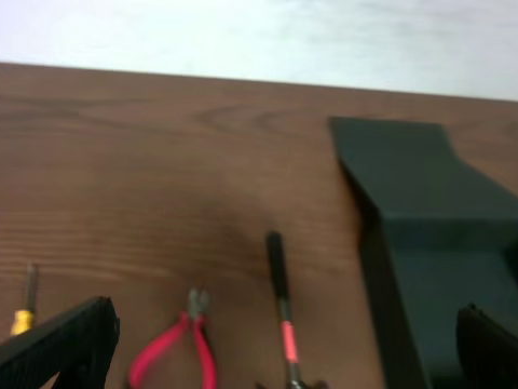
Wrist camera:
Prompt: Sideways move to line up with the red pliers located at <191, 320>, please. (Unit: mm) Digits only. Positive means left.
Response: 96

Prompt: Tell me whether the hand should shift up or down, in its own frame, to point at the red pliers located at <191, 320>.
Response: down

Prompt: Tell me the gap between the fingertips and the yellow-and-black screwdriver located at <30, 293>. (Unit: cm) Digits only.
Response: 35.7

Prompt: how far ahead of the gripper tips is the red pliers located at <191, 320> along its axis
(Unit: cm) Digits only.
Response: 18.5

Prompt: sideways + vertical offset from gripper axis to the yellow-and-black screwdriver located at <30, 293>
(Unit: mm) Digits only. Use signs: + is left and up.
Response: 253, -164

